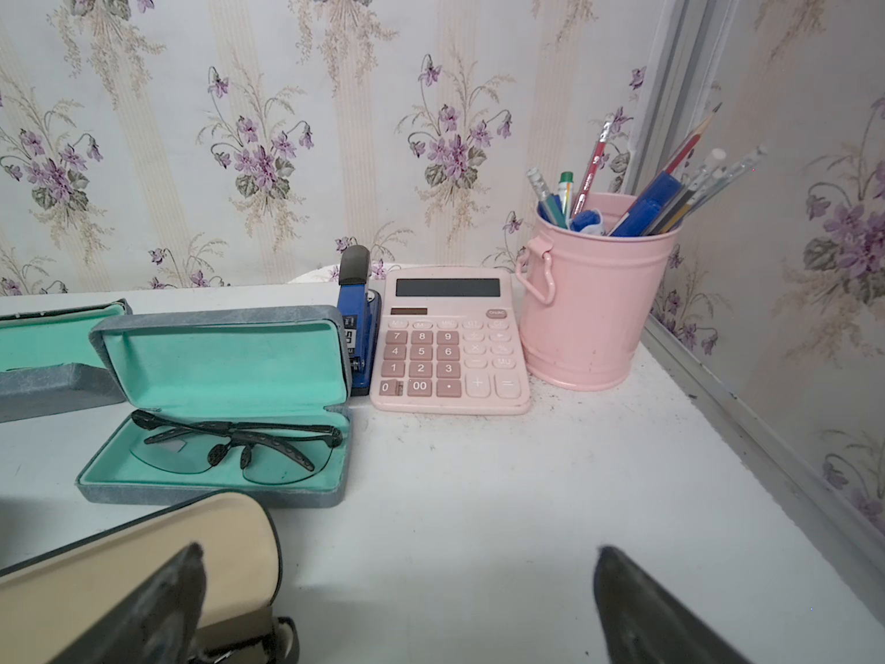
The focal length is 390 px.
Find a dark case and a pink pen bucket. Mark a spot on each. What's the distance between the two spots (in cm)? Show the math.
Dark case: pixel (62, 600), depth ~ 17.2 cm
Pink pen bucket: pixel (588, 302), depth ~ 27.3 cm
Offset across the image ~ 31.5 cm
Depth offset = 27.3 - 17.2 = 10.1 cm
Distance = sqrt(offset across the image**2 + depth offset**2) = sqrt(31.5**2 + 10.1**2) = 33.1 cm
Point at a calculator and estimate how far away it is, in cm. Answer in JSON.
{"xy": [450, 342], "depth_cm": 34.2}
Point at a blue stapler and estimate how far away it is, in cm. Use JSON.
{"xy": [357, 325], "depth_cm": 33.3}
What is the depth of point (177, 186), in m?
0.462
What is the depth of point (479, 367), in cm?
32.1
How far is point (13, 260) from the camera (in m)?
0.495
